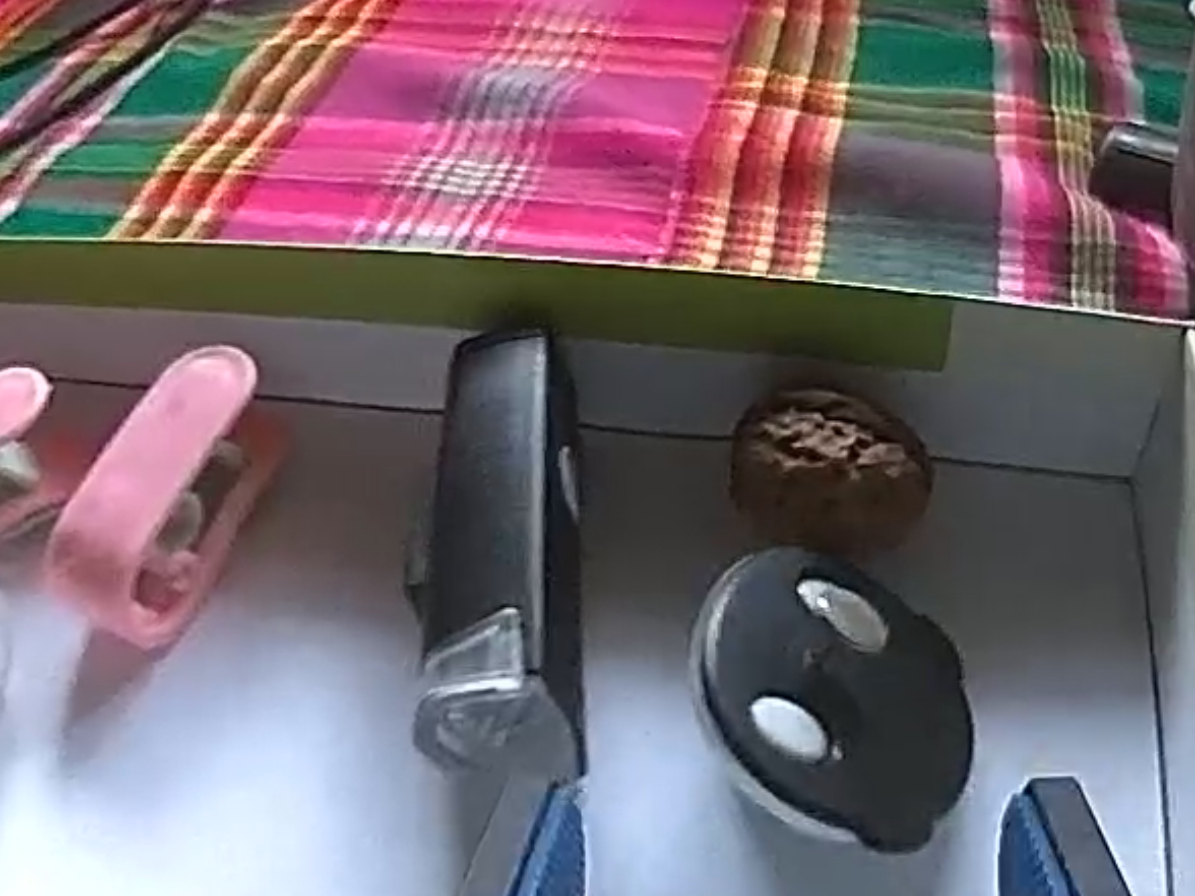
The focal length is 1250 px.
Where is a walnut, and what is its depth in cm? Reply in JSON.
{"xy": [828, 468], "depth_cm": 17.7}
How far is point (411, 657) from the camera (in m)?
0.179
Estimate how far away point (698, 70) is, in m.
0.302
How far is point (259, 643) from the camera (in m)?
0.179
